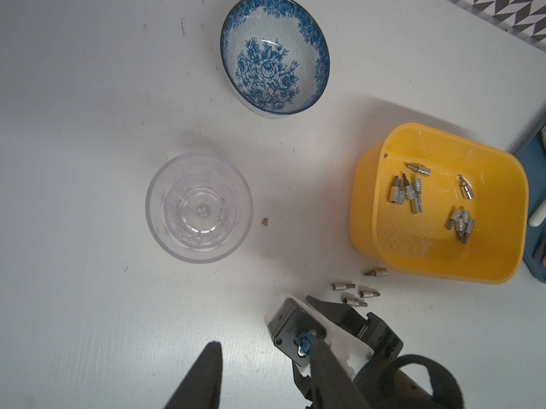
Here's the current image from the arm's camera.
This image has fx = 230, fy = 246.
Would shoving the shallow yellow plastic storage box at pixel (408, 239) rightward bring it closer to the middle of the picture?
no
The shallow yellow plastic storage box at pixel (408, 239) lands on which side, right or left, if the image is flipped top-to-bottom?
right
